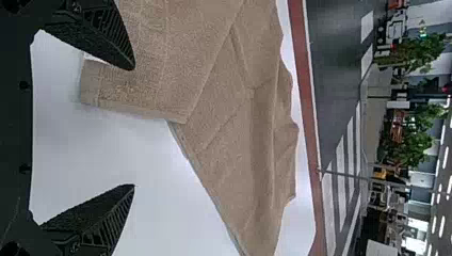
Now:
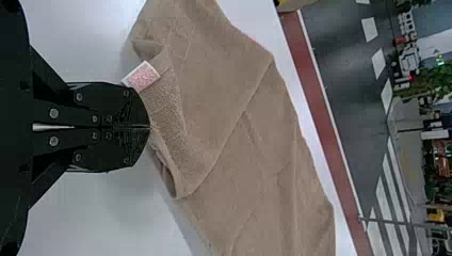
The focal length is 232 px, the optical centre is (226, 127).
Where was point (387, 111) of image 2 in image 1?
[363, 76]
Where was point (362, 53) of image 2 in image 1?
[354, 13]
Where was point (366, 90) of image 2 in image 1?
[348, 52]
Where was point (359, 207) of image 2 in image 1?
[319, 160]
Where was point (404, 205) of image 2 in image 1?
[357, 162]
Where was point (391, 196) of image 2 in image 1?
[348, 154]
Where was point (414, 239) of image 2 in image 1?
[358, 189]
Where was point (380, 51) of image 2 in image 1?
[370, 14]
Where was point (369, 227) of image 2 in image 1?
[324, 178]
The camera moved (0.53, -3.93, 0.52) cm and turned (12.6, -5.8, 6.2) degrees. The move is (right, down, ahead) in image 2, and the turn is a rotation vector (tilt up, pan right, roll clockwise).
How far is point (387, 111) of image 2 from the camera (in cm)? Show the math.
In image 1: (363, 76)
Lens distortion: small
Corrected for the turn = (363, 76) rotated by (-12.6, 5.8, -6.2) degrees = (388, 110)
Shift in x = 388 − 387 = 1 px, too small to triangulate
Estimated depth ≈ 582.8 cm
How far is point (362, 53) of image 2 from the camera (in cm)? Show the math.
In image 1: (354, 13)
Lens distortion: small
Corrected for the turn = (354, 13) rotated by (-12.6, 5.8, -6.2) degrees = (363, 53)
Shift in x = 363 − 362 = 1 px, too small to triangulate
Estimated depth ≈ 486.3 cm
